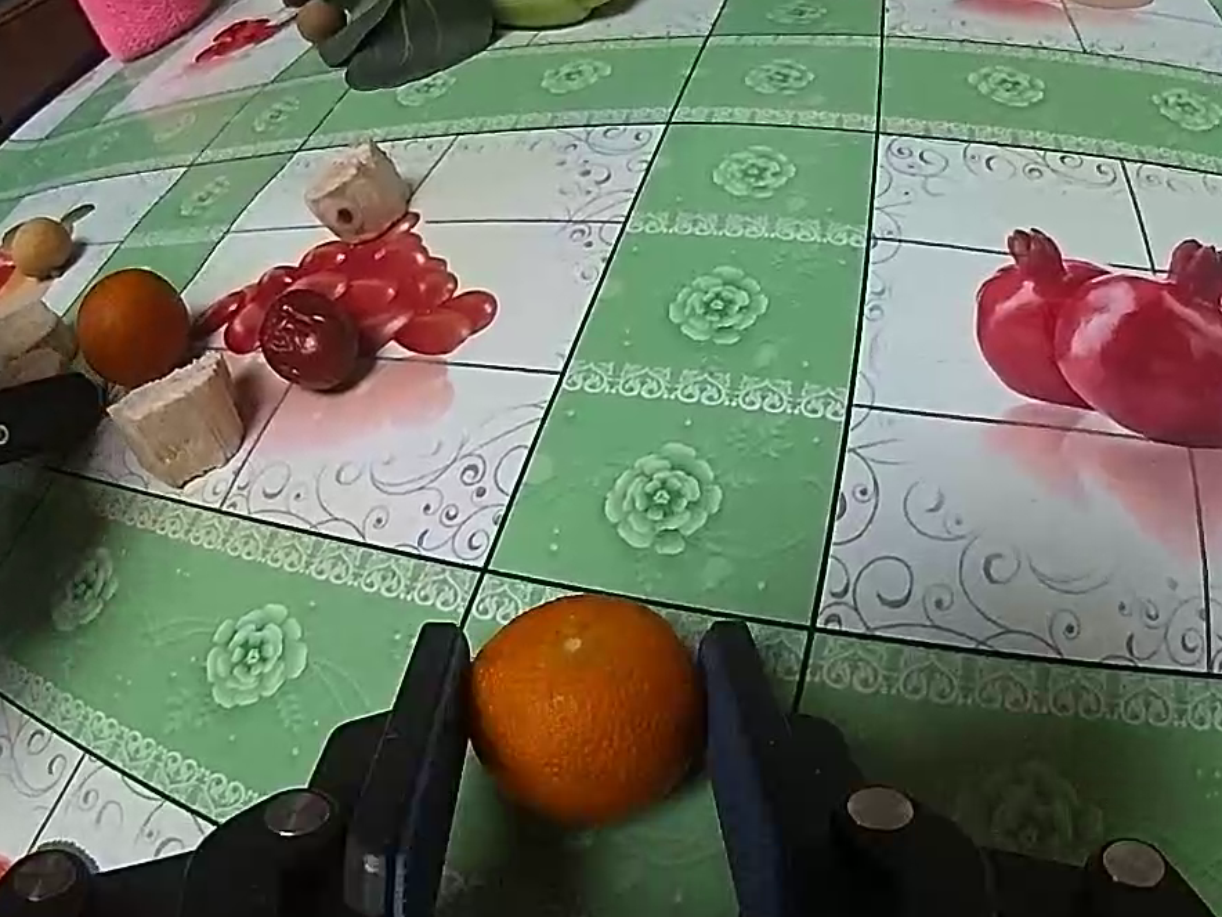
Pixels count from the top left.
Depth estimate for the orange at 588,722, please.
Approximately 103 mm
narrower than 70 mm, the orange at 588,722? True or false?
True
